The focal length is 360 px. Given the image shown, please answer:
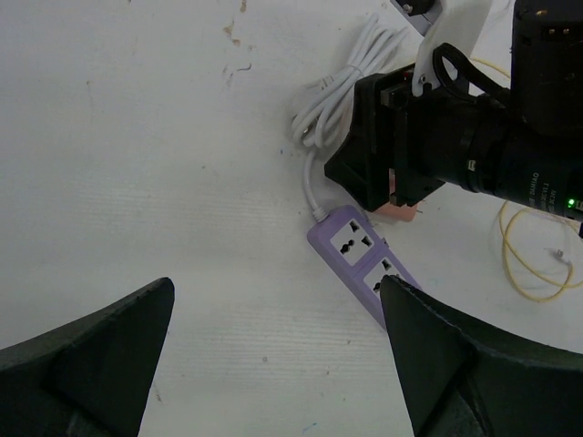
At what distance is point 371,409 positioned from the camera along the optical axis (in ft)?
1.174

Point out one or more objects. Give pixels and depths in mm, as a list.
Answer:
- purple power strip [363,262]: 335 mm

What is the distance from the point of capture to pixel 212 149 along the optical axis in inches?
13.26

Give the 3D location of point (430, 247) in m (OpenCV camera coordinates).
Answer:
(0.147, 0.028, 0.391)

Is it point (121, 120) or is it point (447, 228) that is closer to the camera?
point (121, 120)

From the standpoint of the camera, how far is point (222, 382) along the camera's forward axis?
1.057 ft

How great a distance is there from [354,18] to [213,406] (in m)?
0.421

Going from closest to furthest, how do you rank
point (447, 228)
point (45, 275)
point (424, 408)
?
1. point (424, 408)
2. point (45, 275)
3. point (447, 228)

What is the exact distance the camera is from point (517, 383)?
0.060 metres

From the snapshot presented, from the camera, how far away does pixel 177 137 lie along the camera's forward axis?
329mm

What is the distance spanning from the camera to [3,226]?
0.288 metres

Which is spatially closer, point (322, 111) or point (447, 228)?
point (322, 111)

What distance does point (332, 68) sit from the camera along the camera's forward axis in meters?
0.376

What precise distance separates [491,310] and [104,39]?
489 mm

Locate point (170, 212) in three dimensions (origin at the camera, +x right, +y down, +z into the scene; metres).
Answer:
(-0.115, -0.008, 0.322)

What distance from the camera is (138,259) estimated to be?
12.29 inches

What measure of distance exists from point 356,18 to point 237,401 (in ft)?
1.353

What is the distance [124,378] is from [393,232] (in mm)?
319
